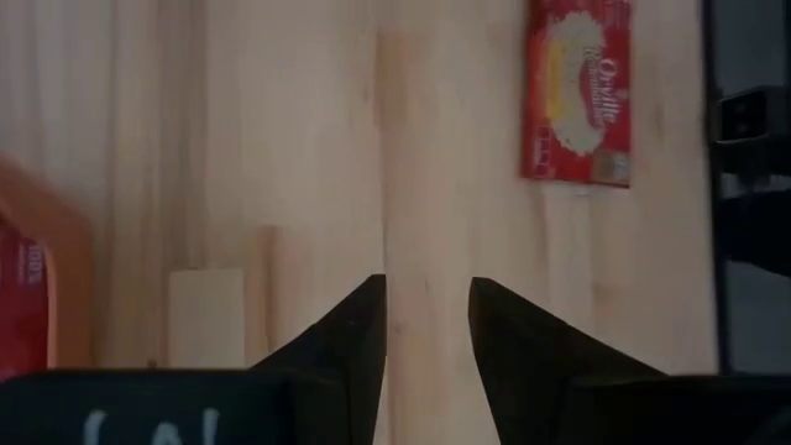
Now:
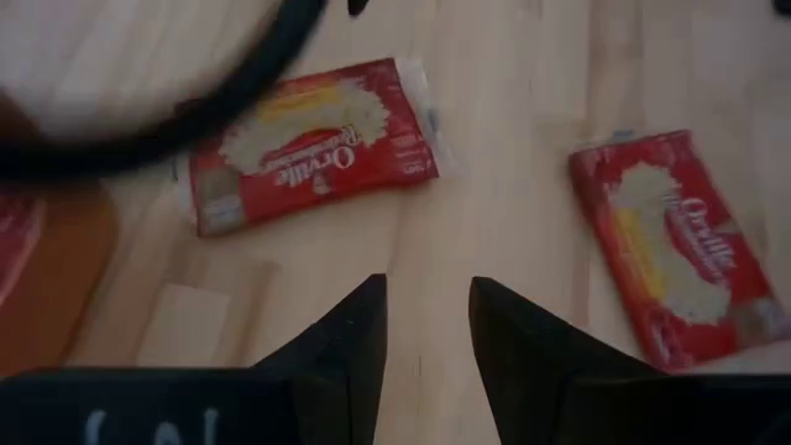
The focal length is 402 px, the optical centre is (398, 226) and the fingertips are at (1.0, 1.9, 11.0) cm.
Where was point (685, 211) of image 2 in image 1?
[599, 67]
